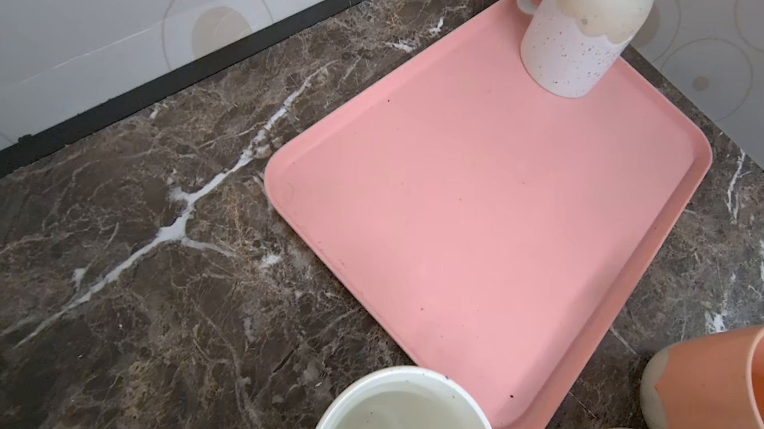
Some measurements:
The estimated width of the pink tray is 27.1 cm.
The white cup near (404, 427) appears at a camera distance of 23.8 cm.
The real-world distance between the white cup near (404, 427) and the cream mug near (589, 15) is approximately 33.6 cm.
